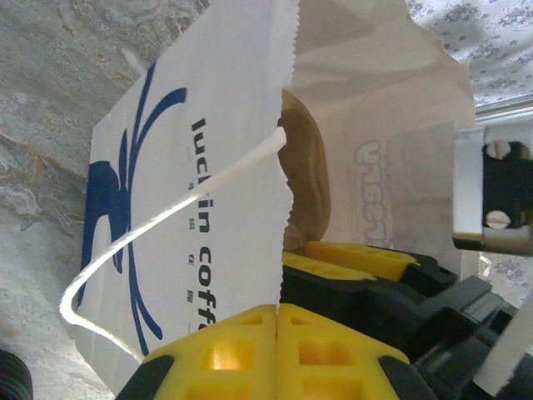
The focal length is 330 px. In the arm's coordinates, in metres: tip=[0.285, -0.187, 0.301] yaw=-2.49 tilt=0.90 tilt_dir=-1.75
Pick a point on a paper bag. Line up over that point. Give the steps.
Paper bag: at (178, 277)
Spot straight below the gripper: (203, 302)
Error right in the picture ≈ 0.002 m
Error up in the picture ≈ 0.006 m
Picture right, in the arm's axes = (cos(yaw), sin(yaw)) = (cos(-2.49), sin(-2.49)) = (-0.795, -0.606)
Picture up, in the arm's axes = (-sin(yaw), cos(yaw)) = (0.606, -0.795)
Move = error right · picture right + error up · picture up = 0.002 · (-0.795, -0.606) + 0.006 · (0.606, -0.795) = (0.002, -0.006) m
Goal = tip + move = (0.285, -0.187) + (0.002, -0.006) = (0.287, -0.193) m
Distance to move = √(0.002² + (-0.006)²) = 0.006 m
Lined up to begin with (within 0.02 m)? 0.006 < 0.02, so yes
